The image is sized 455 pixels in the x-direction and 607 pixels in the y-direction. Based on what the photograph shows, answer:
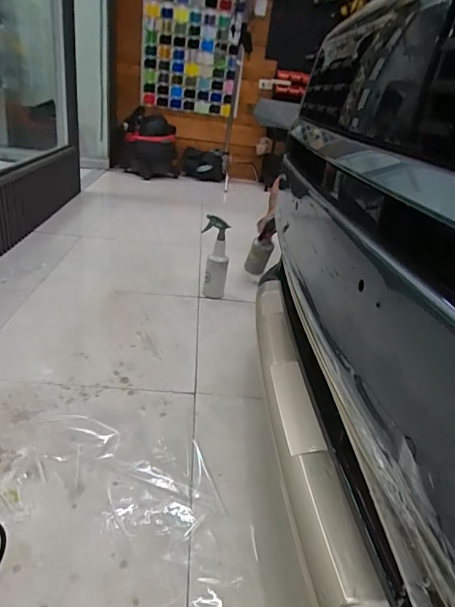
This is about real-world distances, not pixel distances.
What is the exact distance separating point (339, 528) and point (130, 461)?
532 millimetres

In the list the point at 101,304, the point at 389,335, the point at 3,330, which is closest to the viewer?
the point at 389,335

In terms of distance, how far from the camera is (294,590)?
71.1 cm

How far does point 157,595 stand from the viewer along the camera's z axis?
678 mm

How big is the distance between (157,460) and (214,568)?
0.253m

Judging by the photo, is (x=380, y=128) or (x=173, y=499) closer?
(x=380, y=128)

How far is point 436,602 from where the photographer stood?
1.024 ft

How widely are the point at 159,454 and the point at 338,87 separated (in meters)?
0.764

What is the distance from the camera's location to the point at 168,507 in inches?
32.38

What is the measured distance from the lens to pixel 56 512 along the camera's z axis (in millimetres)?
782

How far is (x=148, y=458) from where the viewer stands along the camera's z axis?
0.913m

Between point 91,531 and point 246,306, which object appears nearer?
point 91,531

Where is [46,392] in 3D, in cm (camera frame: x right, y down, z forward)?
(-44.2, 21.8, 105.8)

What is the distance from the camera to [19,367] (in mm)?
1160

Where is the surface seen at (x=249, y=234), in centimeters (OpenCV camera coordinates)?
(8.8, -27.1, 169.8)

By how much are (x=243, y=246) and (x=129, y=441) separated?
962 mm

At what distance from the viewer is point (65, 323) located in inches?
56.38

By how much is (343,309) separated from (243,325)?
1.069 m

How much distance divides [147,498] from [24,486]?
0.230 meters

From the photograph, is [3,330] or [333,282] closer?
[333,282]

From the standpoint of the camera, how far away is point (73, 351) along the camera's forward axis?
124.4 cm

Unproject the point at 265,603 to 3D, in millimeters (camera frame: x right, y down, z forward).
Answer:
(60, 477, 690)

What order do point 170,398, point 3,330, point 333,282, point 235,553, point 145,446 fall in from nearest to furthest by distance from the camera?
point 333,282 < point 235,553 < point 145,446 < point 170,398 < point 3,330
